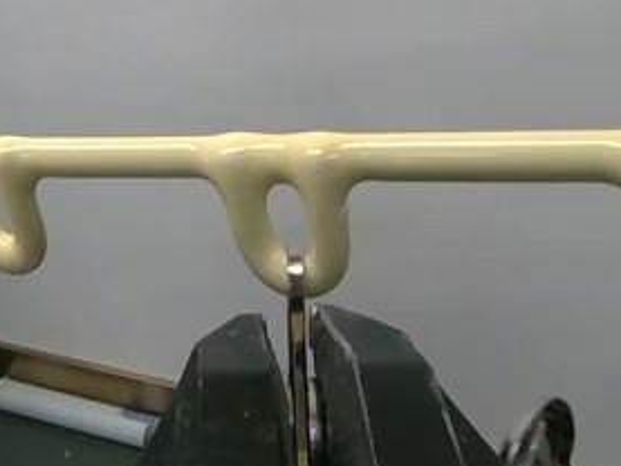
Where along the depth axis is the spot at pixel x=238, y=377, counting from the camera?
1) 0.039 metres
2) 0.082 metres

2) 0.082 metres

Where along the depth axis is the spot at pixel x=339, y=422, counting from the camera?
1) 0.082 metres
2) 0.159 metres
3) 0.022 metres
4) 0.042 metres

1) 0.082 metres

Where along the depth axis is the spot at pixel x=337, y=355, counting from the camera?
1) 0.090 metres
2) 0.010 metres
3) 0.044 metres
4) 0.021 metres

1) 0.090 metres

Where along the depth axis is the spot at pixel x=249, y=415, counting from the camera?
1) 0.172 metres
2) 0.076 metres
3) 0.114 metres

2) 0.076 metres

Where along the depth axis is the spot at pixel x=175, y=162, counting from the camera?
1) 0.174 metres
2) 0.267 metres
3) 0.114 metres

3) 0.114 metres

How far would I have to move to get from the spot at pixel x=249, y=415 to the spot at pixel x=339, y=422 in a straight line? Give it in m.

0.010 metres.

